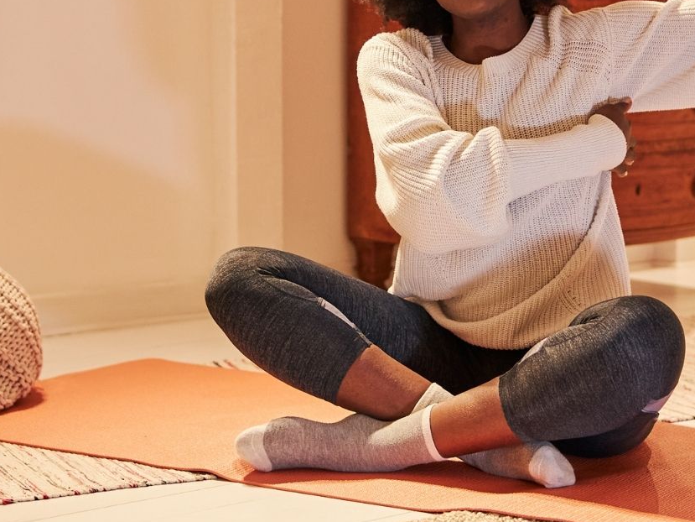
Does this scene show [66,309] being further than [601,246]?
Yes

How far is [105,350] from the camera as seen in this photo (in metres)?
3.44

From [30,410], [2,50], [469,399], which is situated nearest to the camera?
[469,399]

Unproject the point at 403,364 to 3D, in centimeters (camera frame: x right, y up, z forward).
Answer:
(8, -15, 233)

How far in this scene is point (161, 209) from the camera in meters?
3.83

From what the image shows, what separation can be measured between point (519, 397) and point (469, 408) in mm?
86

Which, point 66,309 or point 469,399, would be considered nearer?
point 469,399

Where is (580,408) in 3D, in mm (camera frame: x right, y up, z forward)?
(307, -193, 2037)

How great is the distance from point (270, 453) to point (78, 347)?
1283mm

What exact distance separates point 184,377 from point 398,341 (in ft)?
2.70

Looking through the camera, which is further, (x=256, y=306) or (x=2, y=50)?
(x=2, y=50)

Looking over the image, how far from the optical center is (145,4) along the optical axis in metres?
3.74

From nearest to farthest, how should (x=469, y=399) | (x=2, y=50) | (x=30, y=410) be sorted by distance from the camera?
(x=469, y=399) → (x=30, y=410) → (x=2, y=50)

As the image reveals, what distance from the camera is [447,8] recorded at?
2348mm

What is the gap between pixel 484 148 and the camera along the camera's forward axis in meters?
2.08

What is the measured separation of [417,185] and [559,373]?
1.06 ft

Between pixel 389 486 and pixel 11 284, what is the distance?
3.18 ft

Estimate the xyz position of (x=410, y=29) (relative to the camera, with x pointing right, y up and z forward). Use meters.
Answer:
(0.10, 0.36, 2.43)

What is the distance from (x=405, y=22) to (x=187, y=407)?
0.81 metres

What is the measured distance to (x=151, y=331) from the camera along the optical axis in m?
3.68

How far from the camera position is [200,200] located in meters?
3.88

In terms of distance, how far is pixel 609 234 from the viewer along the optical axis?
7.61ft

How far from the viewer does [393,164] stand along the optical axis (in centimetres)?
216
